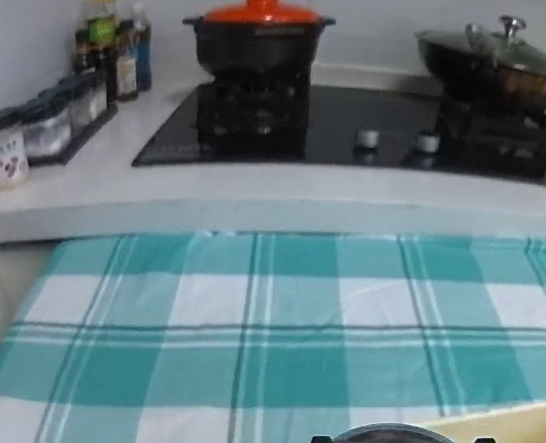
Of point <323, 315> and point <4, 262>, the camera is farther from point <4, 262>.
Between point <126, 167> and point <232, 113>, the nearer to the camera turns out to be point <126, 167>.
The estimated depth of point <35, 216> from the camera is 22.0 inches.
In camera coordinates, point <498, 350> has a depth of 15.5 inches.
